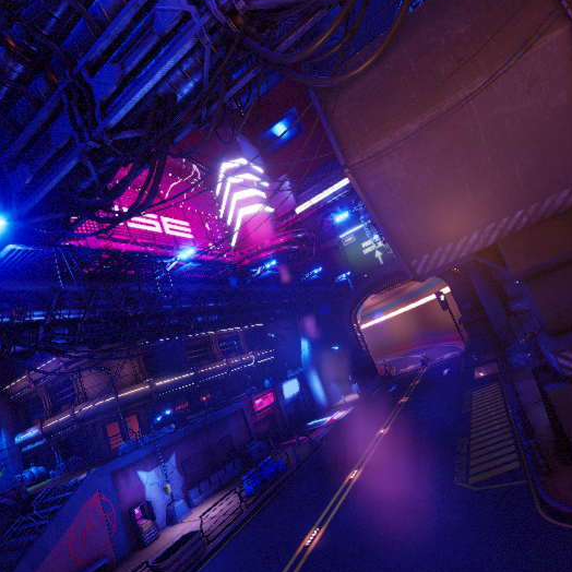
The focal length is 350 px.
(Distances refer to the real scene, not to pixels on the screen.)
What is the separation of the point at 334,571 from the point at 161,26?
1594 centimetres

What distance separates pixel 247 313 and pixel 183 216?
19.3 meters

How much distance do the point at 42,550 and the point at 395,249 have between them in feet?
64.0

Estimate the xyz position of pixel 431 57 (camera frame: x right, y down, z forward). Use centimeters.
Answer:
(378, -588, 911)

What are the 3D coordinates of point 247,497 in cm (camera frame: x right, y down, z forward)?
(-217, 1201, 1948)

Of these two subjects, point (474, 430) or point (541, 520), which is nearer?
point (541, 520)

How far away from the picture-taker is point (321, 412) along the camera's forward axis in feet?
123

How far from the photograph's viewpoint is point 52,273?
13.9 meters

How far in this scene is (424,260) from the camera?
11.9 m

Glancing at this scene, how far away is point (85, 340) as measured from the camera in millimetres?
16360

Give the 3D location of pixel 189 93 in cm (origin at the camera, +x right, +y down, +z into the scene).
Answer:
(-270, -538, 1008)

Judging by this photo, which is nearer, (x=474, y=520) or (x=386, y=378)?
(x=474, y=520)

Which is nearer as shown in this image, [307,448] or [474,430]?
[474,430]

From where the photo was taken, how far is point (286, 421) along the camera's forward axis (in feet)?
109

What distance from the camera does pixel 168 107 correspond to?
10023 mm

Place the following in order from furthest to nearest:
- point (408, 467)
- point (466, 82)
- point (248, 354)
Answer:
1. point (248, 354)
2. point (408, 467)
3. point (466, 82)

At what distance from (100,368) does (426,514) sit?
66.5 ft

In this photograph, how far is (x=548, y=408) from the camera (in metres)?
11.5

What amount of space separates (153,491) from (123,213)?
17341mm

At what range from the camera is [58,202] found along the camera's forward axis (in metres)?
12.6

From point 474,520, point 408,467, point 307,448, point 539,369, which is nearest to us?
point 474,520

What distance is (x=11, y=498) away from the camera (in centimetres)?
2067

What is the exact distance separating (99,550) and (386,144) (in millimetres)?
21778
